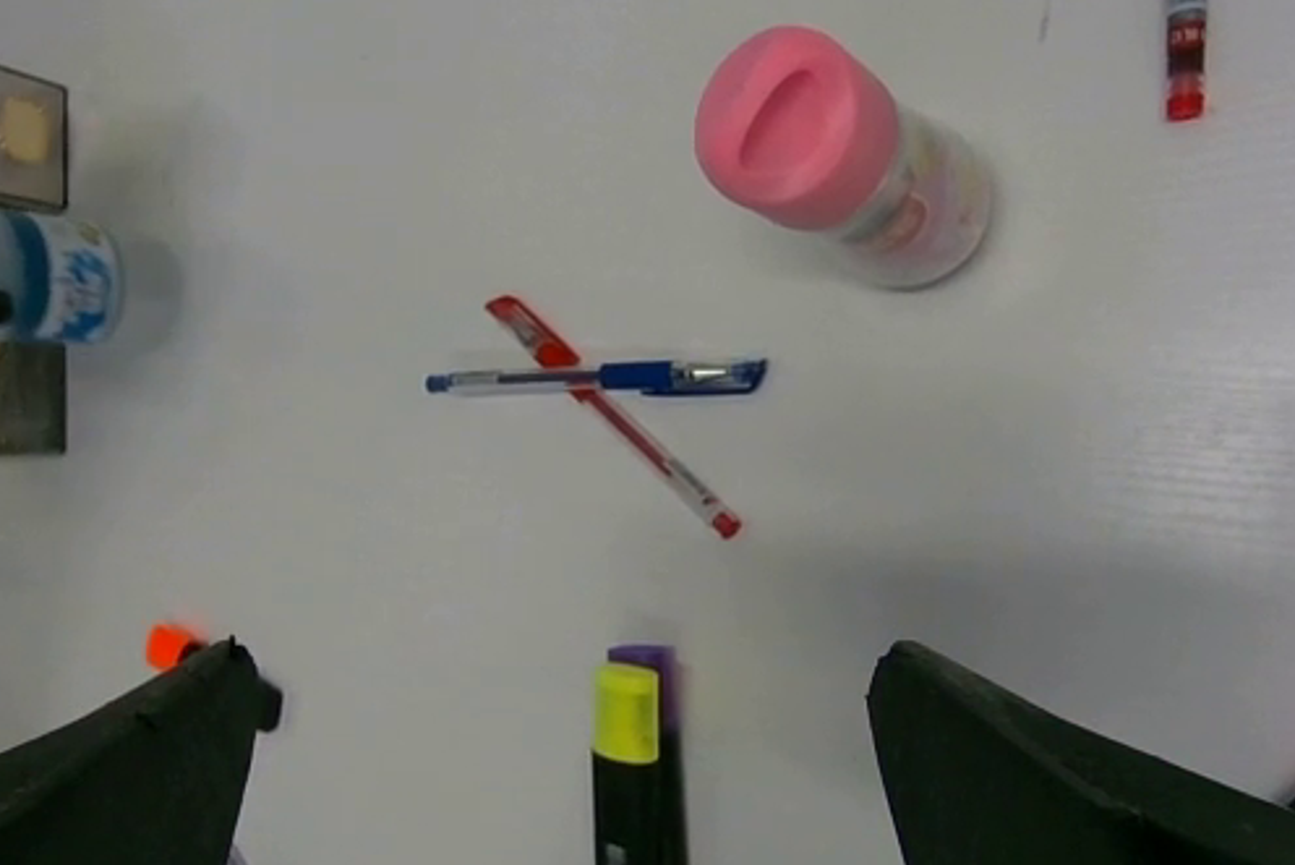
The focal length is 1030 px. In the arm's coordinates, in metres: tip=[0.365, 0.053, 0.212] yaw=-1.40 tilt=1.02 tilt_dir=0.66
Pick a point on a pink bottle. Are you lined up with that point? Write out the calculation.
Pink bottle: pixel (805, 139)
Spot straight below the gripper: (992, 574)
Error right in the picture ≈ -0.006 m
Error up in the picture ≈ 0.105 m
Picture right, in the arm's axes = (cos(yaw), sin(yaw)) = (cos(-1.40), sin(-1.40)) = (0.170, -0.985)
Picture up, in the arm's axes = (-sin(yaw), cos(yaw)) = (0.985, 0.170)
Move = error right * picture right + error up * picture up = -0.006 * (0.170, -0.985) + 0.105 * (0.985, 0.170) = (0.102, 0.024) m
New position = tip + move = (0.365, 0.053) + (0.102, 0.024) = (0.467, 0.077) m
Length of the move = sqrt(0.102^2 + 0.024^2) = 0.105 m
Lined up (within 0.02 m)? 0.105 >= 0.02, so no
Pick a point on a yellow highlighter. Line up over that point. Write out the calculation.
Yellow highlighter: pixel (625, 722)
Spot straight below the gripper: (992, 574)
Error right in the picture ≈ -0.120 m
Error up in the picture ≈ -0.056 m
Picture right, in the arm's axes = (cos(yaw), sin(yaw)) = (cos(-1.40), sin(-1.40)) = (0.170, -0.985)
Picture up, in the arm's axes = (-sin(yaw), cos(yaw)) = (0.985, 0.170)
Move = error right * picture right + error up * picture up = -0.120 * (0.170, -0.985) + (-0.056) * (0.985, 0.170) = (-0.076, 0.109) m
New position = tip + move = (0.365, 0.053) + (-0.076, 0.109) = (0.289, 0.162) m
Length of the move = sqrt((-0.076)^2 + 0.109^2) = 0.133 m
Lined up before the move (within 0.02 m)? 0.133 >= 0.02, so no
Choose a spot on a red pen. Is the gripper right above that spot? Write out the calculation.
Red pen: pixel (1181, 92)
Spot straight below the gripper: (992, 574)
Error right in the picture ≈ 0.055 m
Error up in the picture ≈ 0.139 m
Picture right, in the arm's axes = (cos(yaw), sin(yaw)) = (cos(-1.40), sin(-1.40)) = (0.170, -0.985)
Picture up, in the arm's axes = (-sin(yaw), cos(yaw)) = (0.985, 0.170)
Move = error right * picture right + error up * picture up = 0.055 * (0.170, -0.985) + 0.139 * (0.985, 0.170) = (0.146, -0.031) m
New position = tip + move = (0.365, 0.053) + (0.146, -0.031) = (0.511, 0.022) m
Length of the move = sqrt(0.146^2 + (-0.031)^2) = 0.149 m
Lined up (within 0.02 m)? 0.149 >= 0.02, so no
